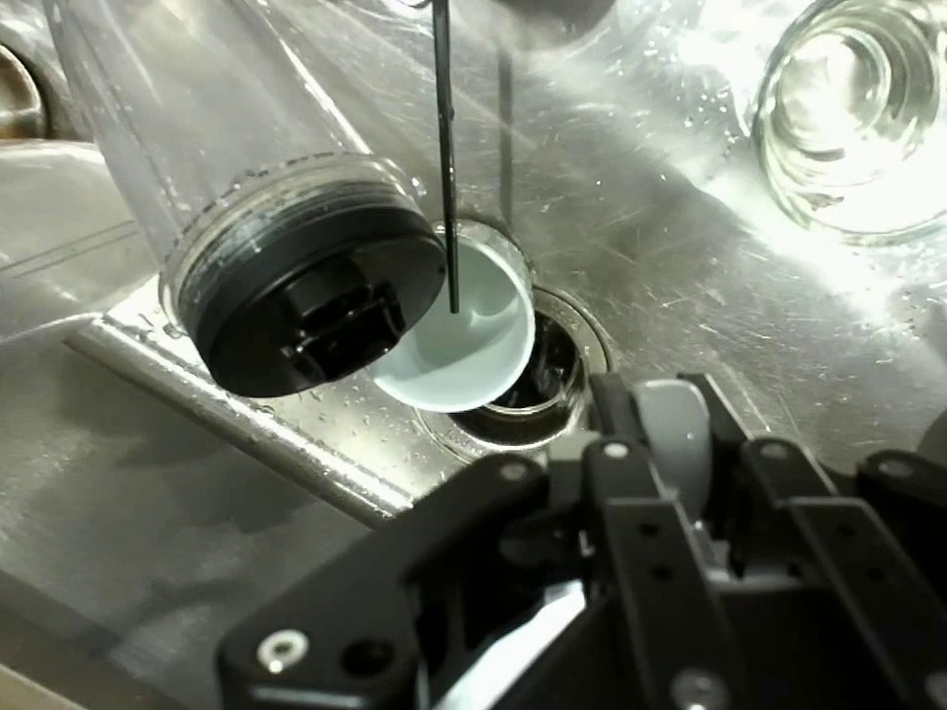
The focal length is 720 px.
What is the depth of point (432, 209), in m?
0.387
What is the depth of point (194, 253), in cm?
23.8
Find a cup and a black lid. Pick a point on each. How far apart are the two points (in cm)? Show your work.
Cup: at (454, 366), depth ~ 38.1 cm
Black lid: at (309, 309), depth ~ 23.1 cm
Offset across the image ~ 3.7 cm
Depth offset = 38.1 - 23.1 = 15.0 cm
Straight-line distance = sqrt(offset across the image**2 + depth offset**2) = sqrt(3.7**2 + 15.0**2) = 15.4 cm
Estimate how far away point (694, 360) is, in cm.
40.4
